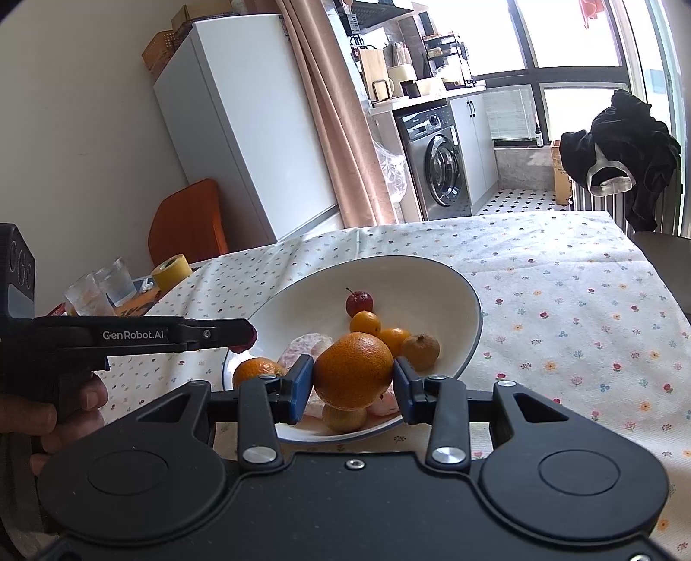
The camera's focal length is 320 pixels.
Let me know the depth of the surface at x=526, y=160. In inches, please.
87.4 in, roughly.
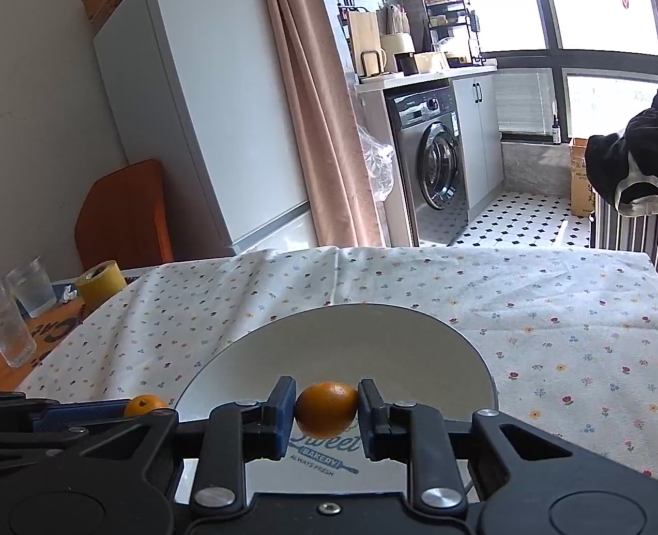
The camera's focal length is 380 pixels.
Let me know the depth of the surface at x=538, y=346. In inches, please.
10.0 in, roughly.
